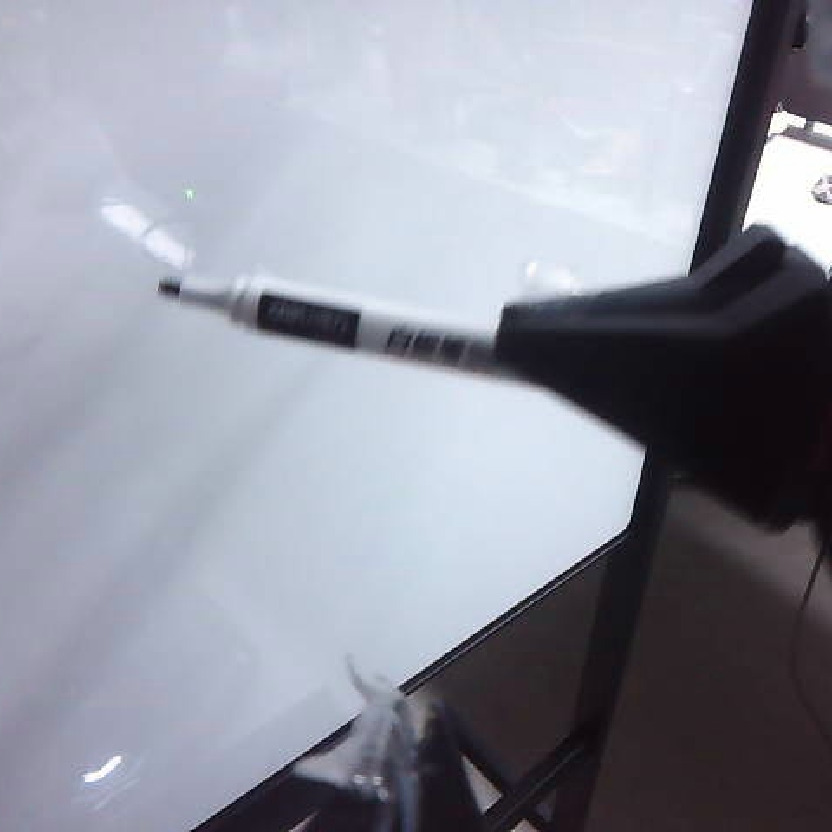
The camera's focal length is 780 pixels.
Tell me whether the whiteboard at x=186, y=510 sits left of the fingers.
Yes
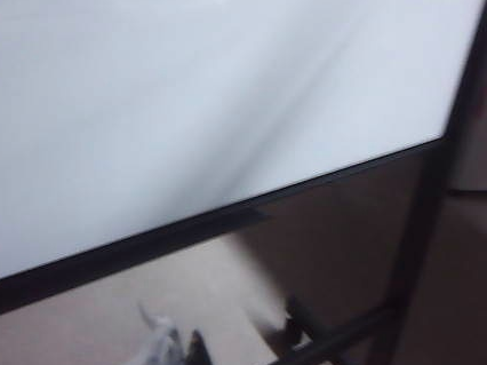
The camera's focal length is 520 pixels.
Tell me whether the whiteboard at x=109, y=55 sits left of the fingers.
Yes
